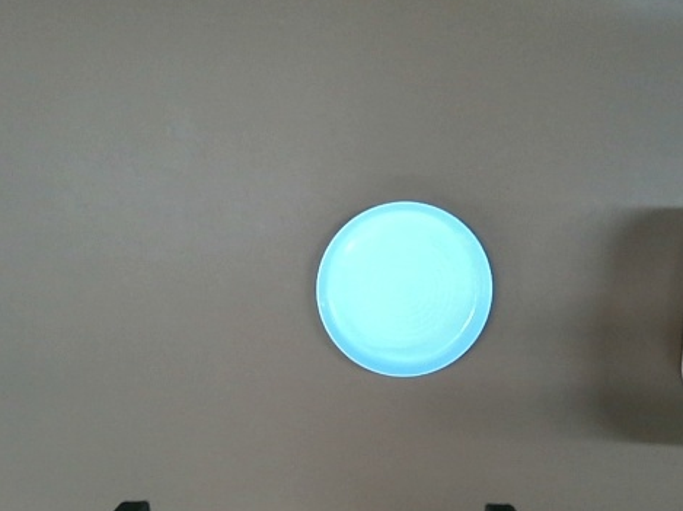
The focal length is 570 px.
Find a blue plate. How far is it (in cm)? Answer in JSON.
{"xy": [404, 286], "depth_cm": 60.7}
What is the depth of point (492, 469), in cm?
63.5
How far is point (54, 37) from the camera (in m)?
0.60
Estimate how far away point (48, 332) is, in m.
0.64
